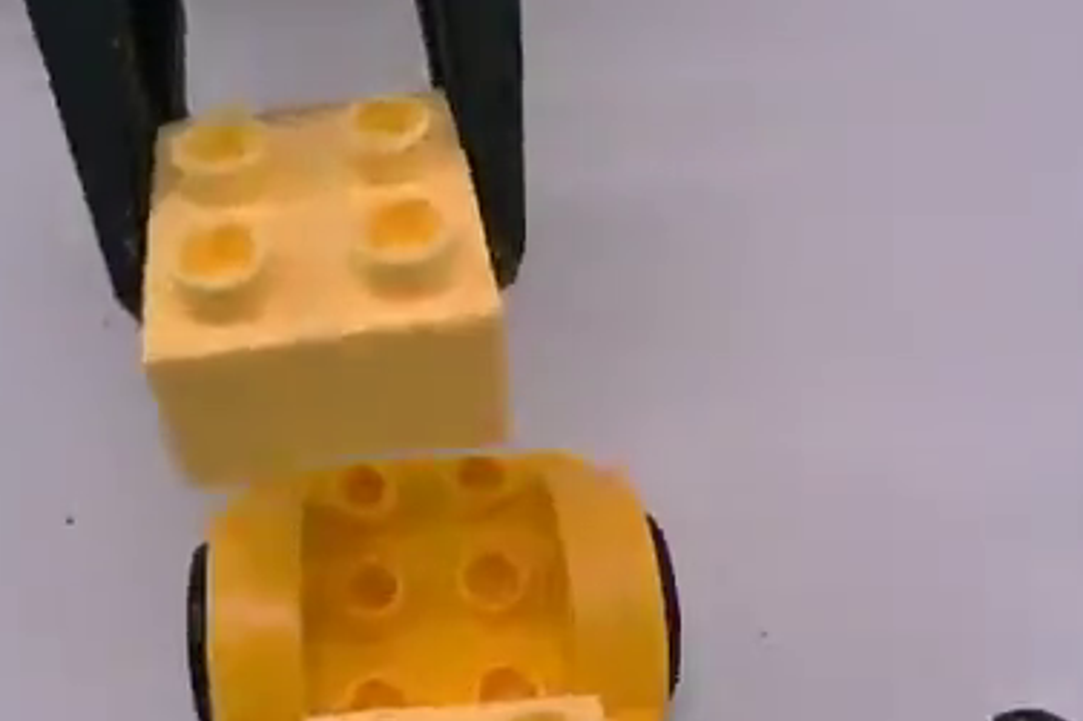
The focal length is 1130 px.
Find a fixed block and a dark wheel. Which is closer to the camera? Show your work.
Fixed block: pixel (323, 328), depth ≈ 9.8 cm
Dark wheel: pixel (659, 550), depth ≈ 15.0 cm
Comparison: 9.8 < 15.0
Closer to the camera: fixed block
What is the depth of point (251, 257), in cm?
10.2
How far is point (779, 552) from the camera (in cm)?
17.5
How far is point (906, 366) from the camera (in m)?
0.202
